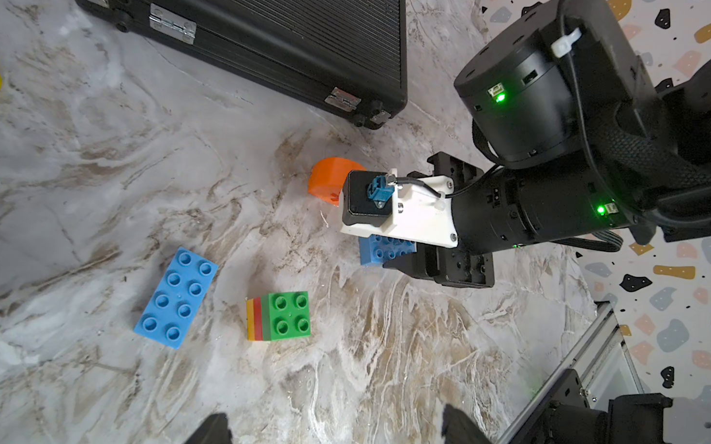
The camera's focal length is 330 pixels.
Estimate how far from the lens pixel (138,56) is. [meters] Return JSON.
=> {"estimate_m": 0.276}
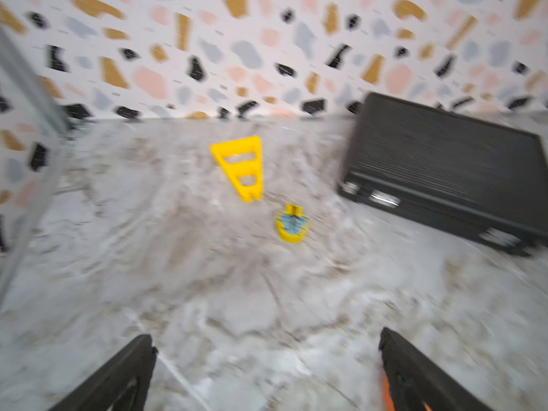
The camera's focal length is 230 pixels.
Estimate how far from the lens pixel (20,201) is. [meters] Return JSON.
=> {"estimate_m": 0.375}
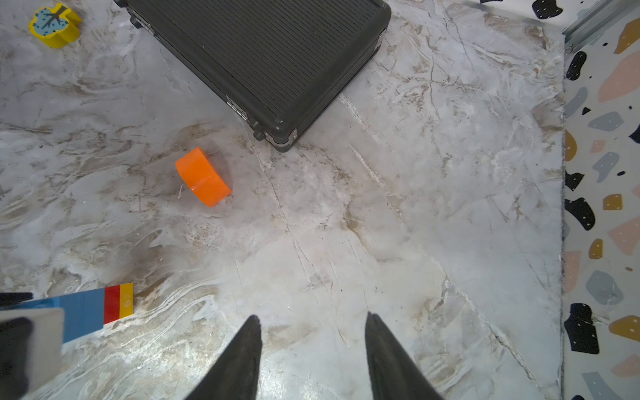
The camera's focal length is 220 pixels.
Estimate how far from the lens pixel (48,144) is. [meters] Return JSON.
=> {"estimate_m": 0.280}
